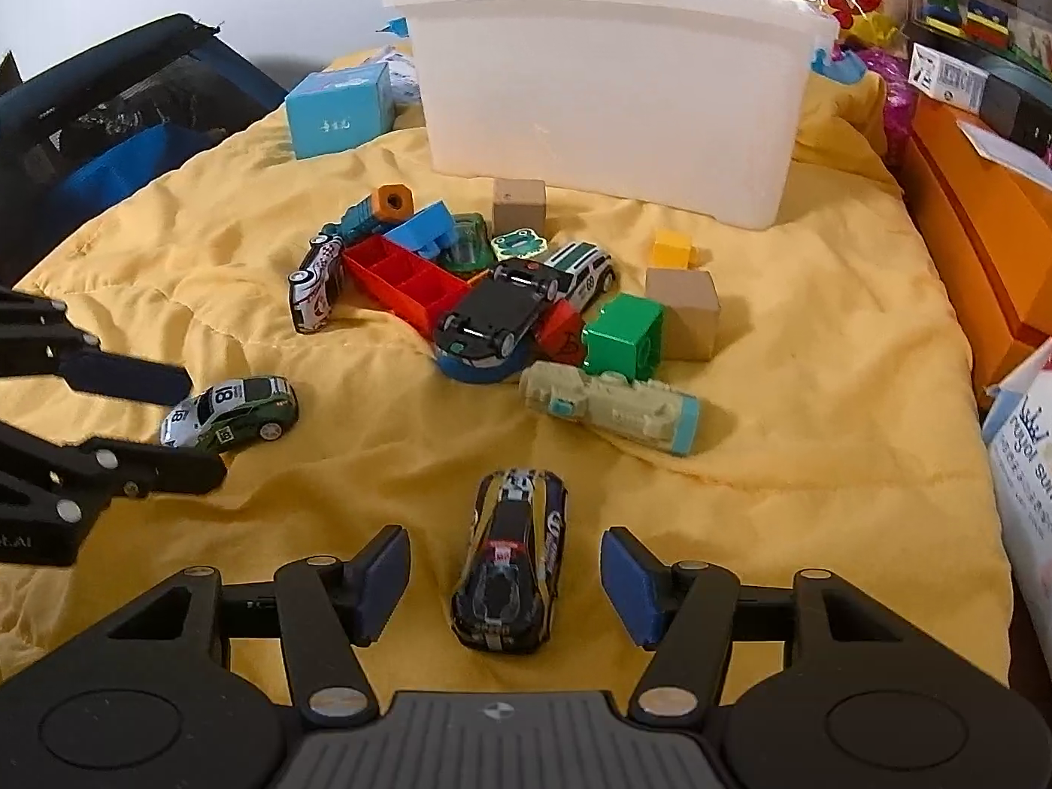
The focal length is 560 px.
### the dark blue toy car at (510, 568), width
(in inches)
Approximately 1.1 in.

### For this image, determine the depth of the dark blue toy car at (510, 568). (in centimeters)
Approximately 15.5 cm.

